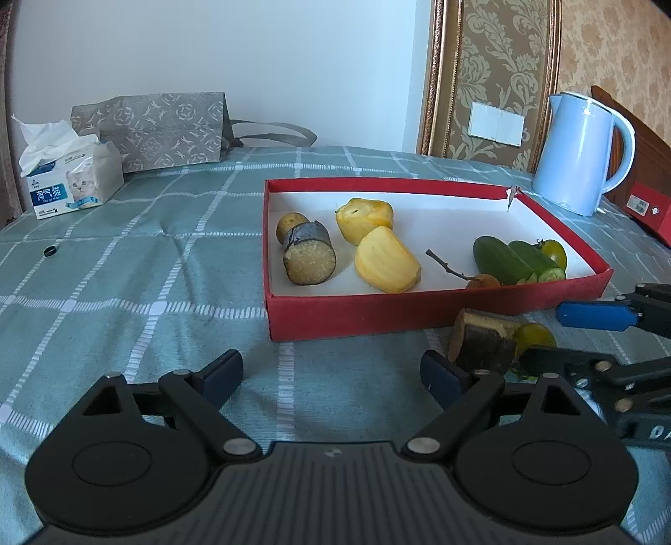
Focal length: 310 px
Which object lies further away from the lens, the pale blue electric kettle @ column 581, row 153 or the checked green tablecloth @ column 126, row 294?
That's the pale blue electric kettle.
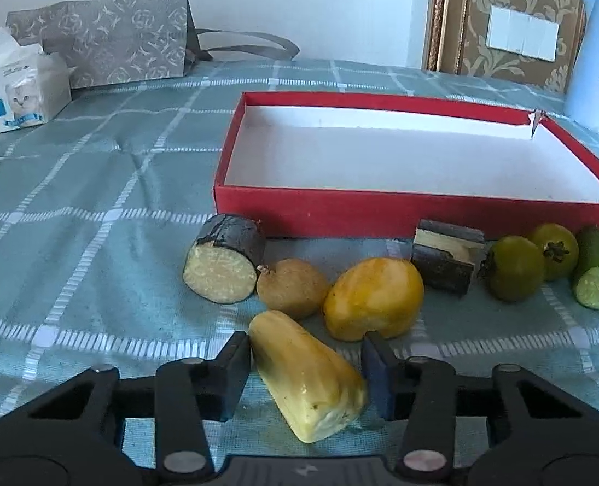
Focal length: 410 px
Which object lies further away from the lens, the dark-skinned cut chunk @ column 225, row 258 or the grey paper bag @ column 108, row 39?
That's the grey paper bag.
